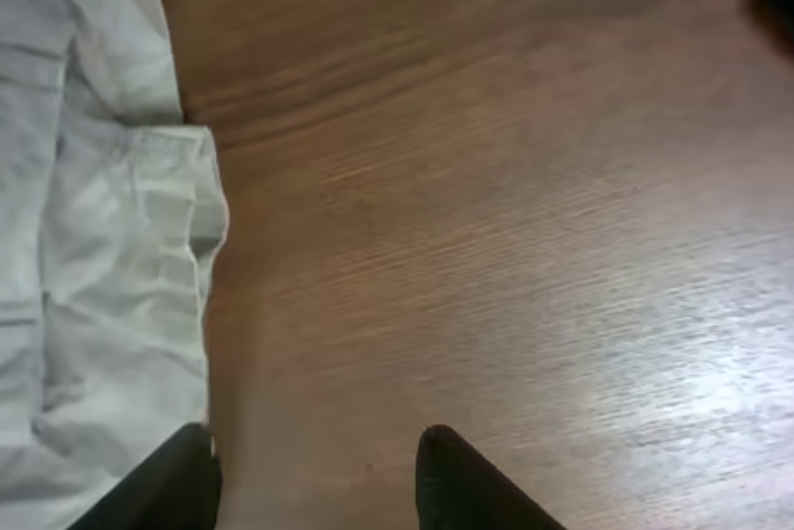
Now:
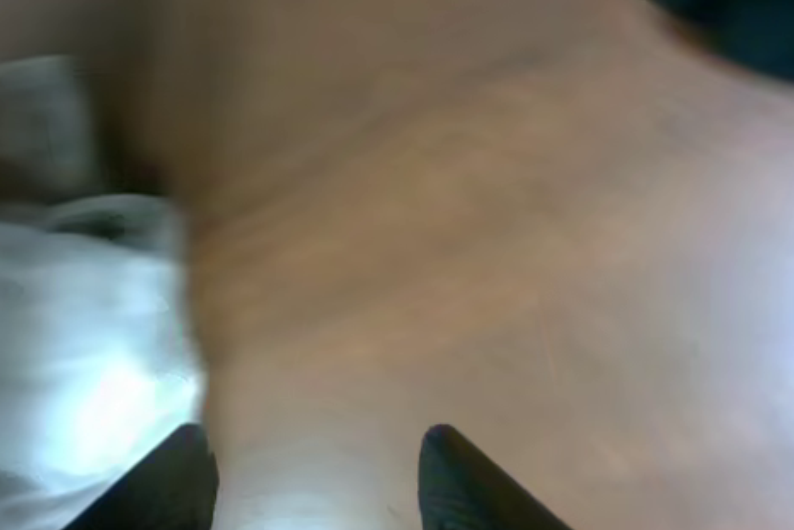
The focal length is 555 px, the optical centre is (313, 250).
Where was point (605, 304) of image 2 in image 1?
[631, 269]
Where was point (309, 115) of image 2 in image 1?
[366, 18]
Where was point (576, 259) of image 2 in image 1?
[615, 222]
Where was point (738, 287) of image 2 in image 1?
[748, 266]
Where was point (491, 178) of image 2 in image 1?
[551, 126]
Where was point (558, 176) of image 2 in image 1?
[616, 135]
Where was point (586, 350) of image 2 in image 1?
[604, 312]
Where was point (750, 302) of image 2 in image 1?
[755, 281]
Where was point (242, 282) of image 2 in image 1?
[241, 199]
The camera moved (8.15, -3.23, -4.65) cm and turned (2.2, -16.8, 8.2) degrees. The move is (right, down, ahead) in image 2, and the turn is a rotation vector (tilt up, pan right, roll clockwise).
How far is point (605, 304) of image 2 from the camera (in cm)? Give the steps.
Same point in image 1: (631, 269)
Lens distortion: small
With the camera's turn undone = (631, 269) rotated by (-2.2, 16.8, -8.2) degrees = (901, 227)
Parallax in x = 901 - 605 = 296 px
Pixels from centre = 901 - 313 = 588 px
Depth = (focal length * move right - pixels from centre * move ahead) / parallax = (555 * 8.15 - 588 * (-4.65)) / 296 = (4523.25 - (-2734.2)) / 296 = 7257.45 / 296 = 24.5 cm
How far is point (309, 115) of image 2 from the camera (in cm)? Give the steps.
Same point in image 1: (366, 18)
Lens distortion: small
With the camera's turn undone = (366, 18) rotated by (-2.2, 16.8, -8.2) degrees = (502, 11)
Parallax in x = 502 - 309 = 193 px
Pixels from centre = 502 - 313 = 189 px
Depth = (focal length * move right - pixels from centre * move ahead) / parallax = (555 * 8.15 - 189 * (-4.65)) / 193 = (4523.25 - (-878.85)) / 193 = 5402.1 / 193 = 28.0 cm
